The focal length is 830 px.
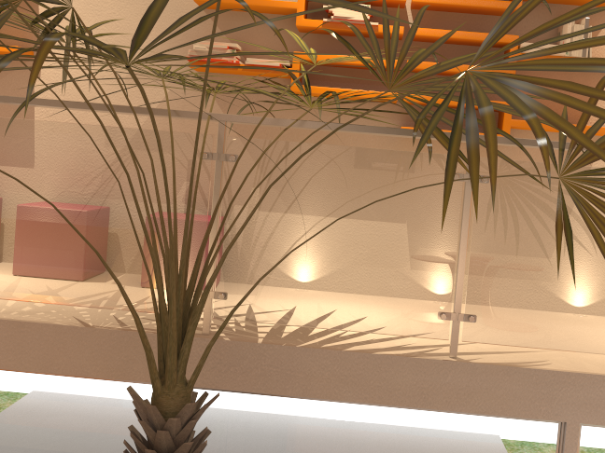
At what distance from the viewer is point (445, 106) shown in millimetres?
1839

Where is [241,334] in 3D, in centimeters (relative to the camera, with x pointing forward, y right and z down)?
(346, -25, 45)

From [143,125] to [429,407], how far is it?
7.97 ft

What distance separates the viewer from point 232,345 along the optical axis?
3.33 meters

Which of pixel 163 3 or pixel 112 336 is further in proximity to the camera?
pixel 112 336

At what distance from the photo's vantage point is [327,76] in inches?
184

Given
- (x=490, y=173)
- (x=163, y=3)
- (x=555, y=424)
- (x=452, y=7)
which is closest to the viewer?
(x=163, y=3)

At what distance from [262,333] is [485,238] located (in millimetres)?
1009

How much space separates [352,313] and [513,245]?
695 mm

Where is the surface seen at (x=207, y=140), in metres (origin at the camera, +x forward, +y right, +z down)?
(3.31, -0.38, -0.35)

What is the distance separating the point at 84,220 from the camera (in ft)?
11.1

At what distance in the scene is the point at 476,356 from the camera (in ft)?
11.1

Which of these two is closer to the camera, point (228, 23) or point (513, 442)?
point (513, 442)

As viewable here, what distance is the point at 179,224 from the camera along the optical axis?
3345 millimetres

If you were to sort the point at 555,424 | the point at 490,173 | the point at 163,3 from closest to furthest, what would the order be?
1. the point at 163,3
2. the point at 490,173
3. the point at 555,424

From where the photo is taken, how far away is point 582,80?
456 cm

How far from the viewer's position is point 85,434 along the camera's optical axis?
3.45 m

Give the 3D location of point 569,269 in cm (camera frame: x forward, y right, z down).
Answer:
(323, 105, 17)

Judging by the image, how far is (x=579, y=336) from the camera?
325cm

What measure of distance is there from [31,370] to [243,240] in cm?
101

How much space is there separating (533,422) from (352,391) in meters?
0.73

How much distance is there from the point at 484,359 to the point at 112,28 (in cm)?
284

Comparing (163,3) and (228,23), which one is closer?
(163,3)
